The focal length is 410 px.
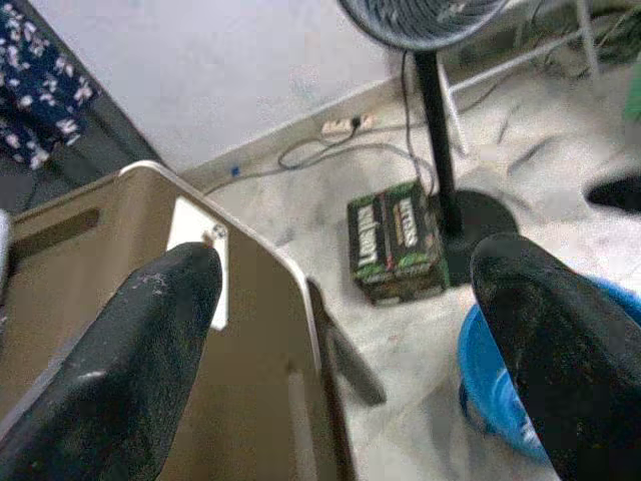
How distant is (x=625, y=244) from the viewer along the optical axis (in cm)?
84.7

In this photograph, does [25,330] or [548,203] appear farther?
[548,203]

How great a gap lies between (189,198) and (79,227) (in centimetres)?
8.1

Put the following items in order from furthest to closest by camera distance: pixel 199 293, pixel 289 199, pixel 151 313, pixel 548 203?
pixel 289 199, pixel 548 203, pixel 199 293, pixel 151 313

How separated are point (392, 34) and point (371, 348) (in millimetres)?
634

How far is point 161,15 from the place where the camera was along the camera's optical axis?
1.117m

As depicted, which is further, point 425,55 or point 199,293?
point 425,55

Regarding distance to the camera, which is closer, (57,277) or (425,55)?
(57,277)

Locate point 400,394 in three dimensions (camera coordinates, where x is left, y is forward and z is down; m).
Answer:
(-0.158, 0.828, 0.308)

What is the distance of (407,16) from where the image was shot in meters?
0.505

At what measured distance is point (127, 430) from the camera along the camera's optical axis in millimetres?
60

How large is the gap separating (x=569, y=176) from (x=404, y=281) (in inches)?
19.93

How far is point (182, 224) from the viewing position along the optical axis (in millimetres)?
295

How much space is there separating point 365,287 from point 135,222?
2.191ft

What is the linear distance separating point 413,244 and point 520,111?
2.076 feet

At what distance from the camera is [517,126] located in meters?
1.137

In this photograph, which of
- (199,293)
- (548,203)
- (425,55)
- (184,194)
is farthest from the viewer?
(548,203)

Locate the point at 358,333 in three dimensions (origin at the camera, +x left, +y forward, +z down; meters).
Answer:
(-0.081, 0.932, 0.207)

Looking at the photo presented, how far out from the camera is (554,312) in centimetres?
6.9

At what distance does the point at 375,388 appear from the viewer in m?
0.778

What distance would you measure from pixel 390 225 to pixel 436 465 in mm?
471

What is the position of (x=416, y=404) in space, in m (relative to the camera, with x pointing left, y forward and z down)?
(-0.186, 0.807, 0.321)

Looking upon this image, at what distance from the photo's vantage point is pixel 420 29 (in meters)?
0.512
